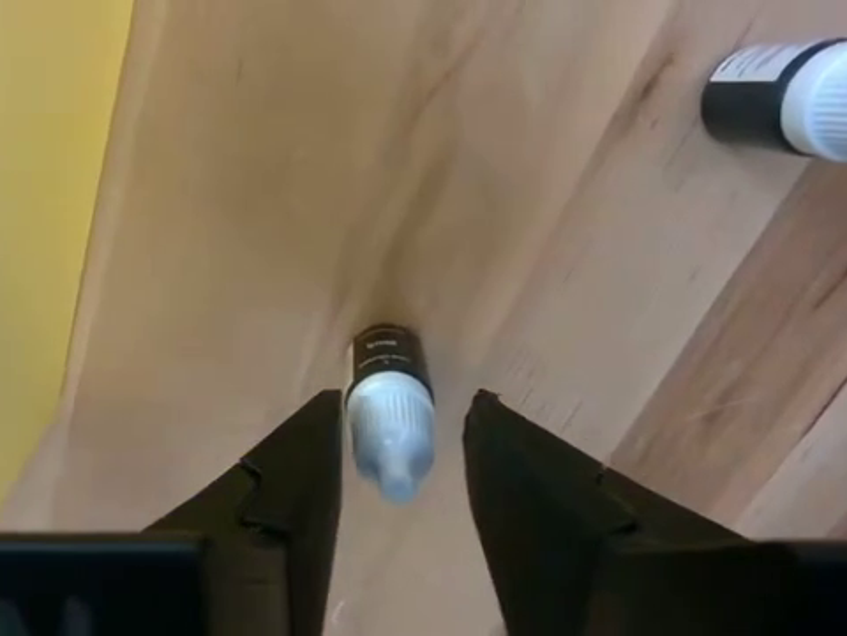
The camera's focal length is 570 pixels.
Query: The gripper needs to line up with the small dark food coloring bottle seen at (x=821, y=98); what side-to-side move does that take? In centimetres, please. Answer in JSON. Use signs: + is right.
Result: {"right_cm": 5.9}
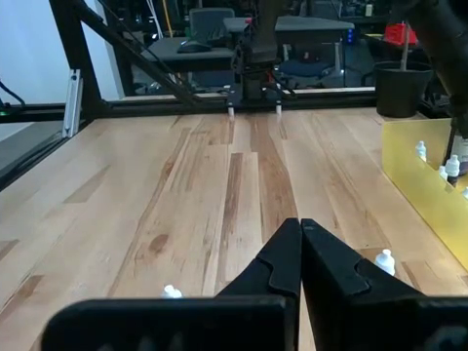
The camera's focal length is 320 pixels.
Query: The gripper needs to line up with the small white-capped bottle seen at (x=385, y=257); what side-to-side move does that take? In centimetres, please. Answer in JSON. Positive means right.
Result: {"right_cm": 8.2}
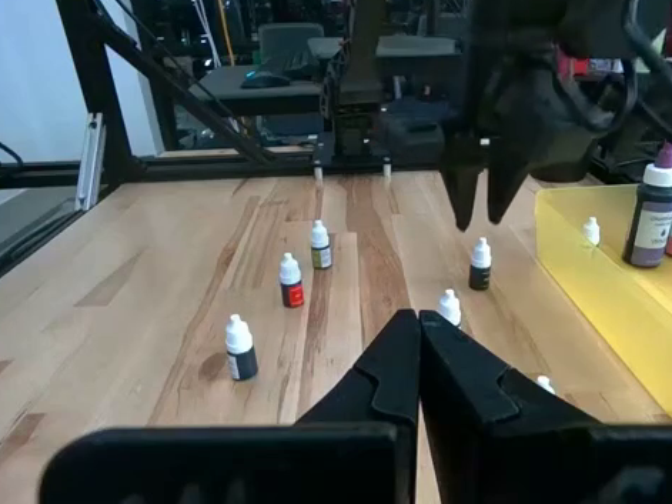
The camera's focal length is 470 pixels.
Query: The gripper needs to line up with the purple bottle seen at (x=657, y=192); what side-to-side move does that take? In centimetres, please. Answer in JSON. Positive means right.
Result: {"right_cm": 24.8}
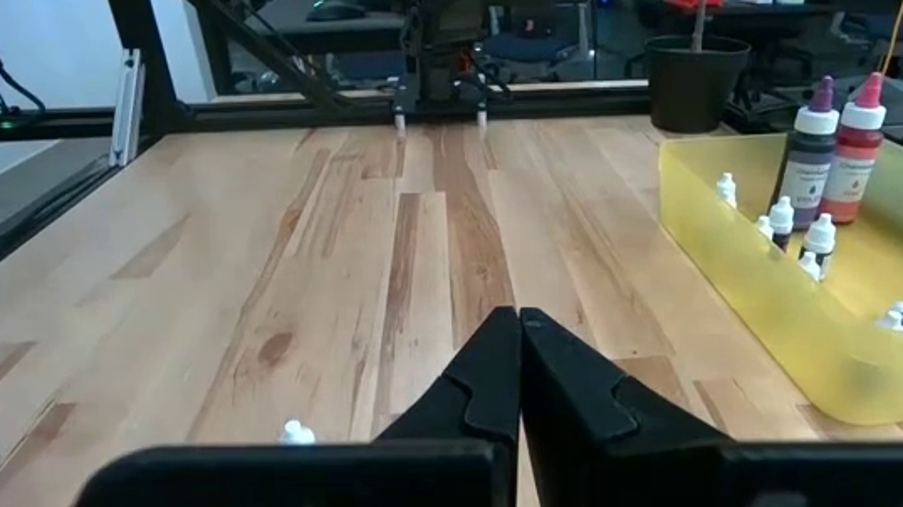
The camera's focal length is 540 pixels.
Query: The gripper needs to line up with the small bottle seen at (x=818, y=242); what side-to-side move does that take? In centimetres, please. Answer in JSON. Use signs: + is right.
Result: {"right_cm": 22.8}
